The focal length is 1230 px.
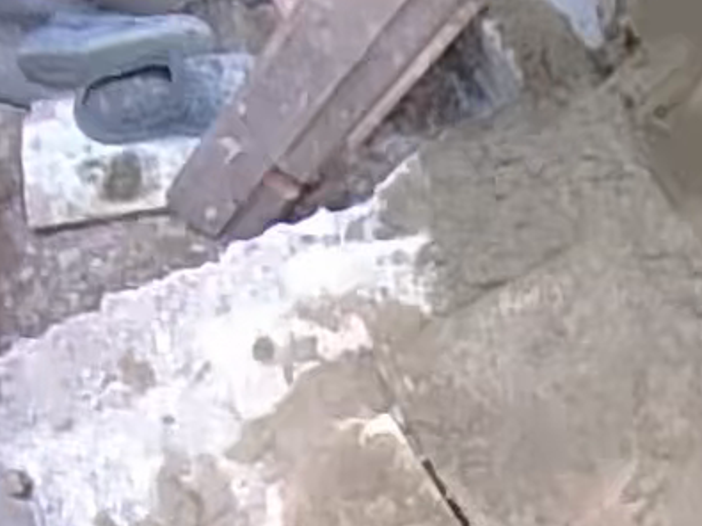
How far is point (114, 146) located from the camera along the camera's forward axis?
1.56 m

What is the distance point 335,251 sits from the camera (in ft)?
4.34

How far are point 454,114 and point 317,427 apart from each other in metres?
0.54

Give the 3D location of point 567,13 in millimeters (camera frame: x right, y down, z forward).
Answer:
(228, -263, 1301)

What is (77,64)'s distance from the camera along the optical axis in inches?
61.97

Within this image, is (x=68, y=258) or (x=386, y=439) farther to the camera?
(x=68, y=258)

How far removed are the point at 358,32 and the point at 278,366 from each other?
1.128 feet

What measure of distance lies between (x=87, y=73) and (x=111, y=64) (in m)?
0.03

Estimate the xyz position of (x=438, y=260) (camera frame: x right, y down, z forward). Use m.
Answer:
(0.090, -0.003, 1.283)

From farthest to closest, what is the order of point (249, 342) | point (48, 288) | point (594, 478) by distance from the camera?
point (48, 288) → point (249, 342) → point (594, 478)

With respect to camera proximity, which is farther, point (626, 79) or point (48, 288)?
point (48, 288)

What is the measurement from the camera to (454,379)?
1.20m

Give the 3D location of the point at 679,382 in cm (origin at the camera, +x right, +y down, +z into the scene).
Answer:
(30.9, 11.2, 117.4)

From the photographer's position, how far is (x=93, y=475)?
1.22m

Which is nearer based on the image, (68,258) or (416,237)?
(416,237)

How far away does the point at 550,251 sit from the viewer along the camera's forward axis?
4.054 ft

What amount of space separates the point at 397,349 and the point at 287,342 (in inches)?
4.59

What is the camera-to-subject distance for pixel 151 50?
1541mm

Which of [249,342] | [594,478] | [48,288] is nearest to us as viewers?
[594,478]

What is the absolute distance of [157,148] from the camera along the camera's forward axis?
1.55 metres

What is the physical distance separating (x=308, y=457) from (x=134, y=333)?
0.24 meters

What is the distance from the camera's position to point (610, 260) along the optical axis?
1221 millimetres

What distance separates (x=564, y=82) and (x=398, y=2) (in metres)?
0.26
